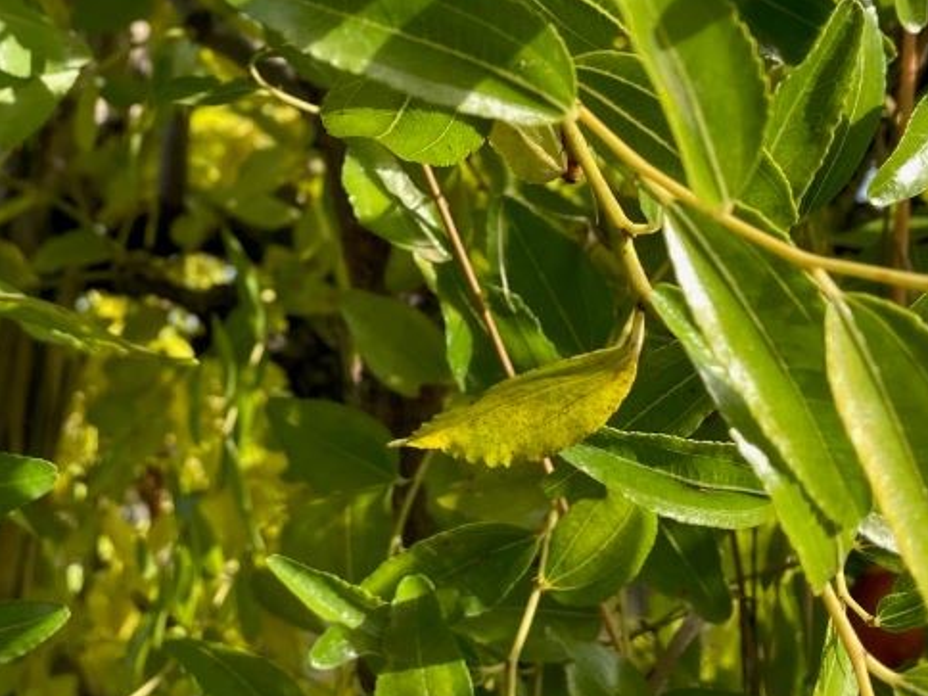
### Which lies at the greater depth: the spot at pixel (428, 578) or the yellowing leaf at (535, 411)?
spot at pixel (428, 578)

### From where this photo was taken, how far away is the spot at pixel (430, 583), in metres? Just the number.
0.455

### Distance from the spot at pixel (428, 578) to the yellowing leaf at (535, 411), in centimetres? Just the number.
11.3

